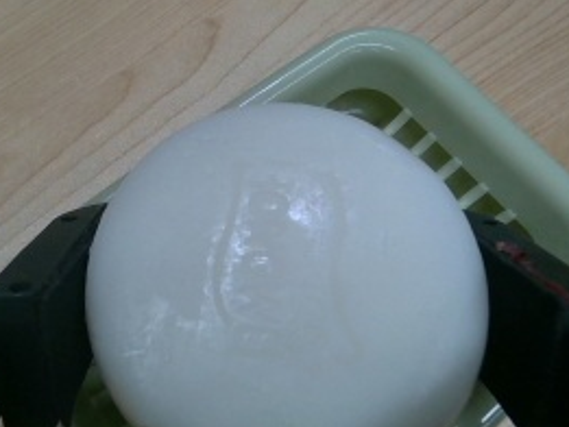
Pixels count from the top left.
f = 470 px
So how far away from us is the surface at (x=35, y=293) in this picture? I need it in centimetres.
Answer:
6.1 centimetres.
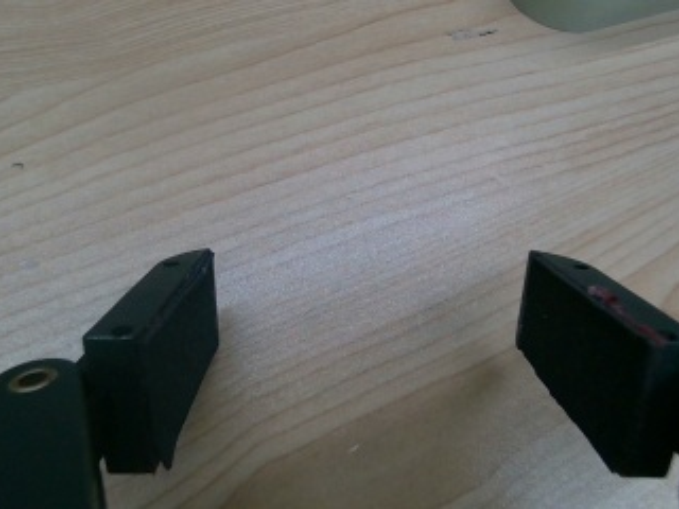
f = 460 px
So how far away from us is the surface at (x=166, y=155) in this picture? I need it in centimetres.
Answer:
12.6 centimetres.
